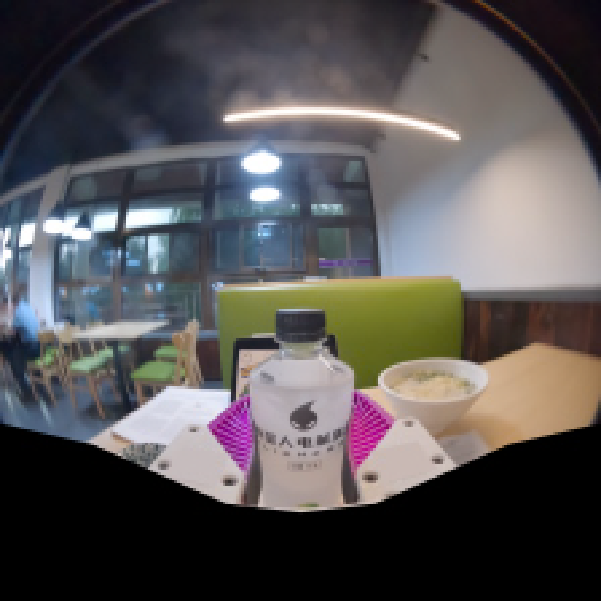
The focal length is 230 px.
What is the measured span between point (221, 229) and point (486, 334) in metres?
2.843

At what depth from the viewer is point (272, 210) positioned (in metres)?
2.803

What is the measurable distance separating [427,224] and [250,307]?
5.430 ft

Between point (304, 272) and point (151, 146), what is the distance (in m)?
2.703

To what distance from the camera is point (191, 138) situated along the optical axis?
2118mm

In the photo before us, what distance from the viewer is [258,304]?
3.473ft

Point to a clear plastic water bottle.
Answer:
[301,417]

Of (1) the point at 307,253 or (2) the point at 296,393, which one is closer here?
(2) the point at 296,393

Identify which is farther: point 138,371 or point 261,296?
point 138,371

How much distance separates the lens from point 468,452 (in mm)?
215

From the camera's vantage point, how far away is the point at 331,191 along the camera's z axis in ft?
9.561

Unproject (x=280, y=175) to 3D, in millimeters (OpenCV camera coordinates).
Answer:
(-286, -1634, 2795)

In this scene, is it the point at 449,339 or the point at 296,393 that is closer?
the point at 296,393

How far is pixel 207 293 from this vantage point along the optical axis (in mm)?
2694

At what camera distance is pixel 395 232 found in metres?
2.402

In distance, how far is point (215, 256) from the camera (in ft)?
8.859

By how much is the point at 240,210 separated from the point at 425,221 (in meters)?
2.138

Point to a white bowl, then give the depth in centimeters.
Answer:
(433,385), 34.2 centimeters

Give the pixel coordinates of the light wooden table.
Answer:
[527,395]

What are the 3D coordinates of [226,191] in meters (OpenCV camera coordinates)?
(-0.969, -1.382, 2.687)
